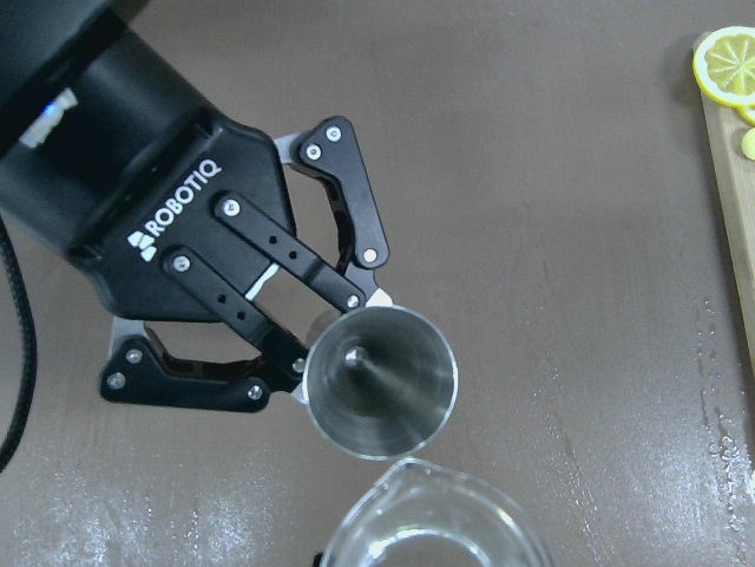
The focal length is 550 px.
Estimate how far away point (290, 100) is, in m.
0.401
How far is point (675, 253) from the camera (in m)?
0.377
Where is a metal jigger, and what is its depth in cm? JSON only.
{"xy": [381, 375], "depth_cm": 20.6}
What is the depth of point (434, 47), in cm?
40.3
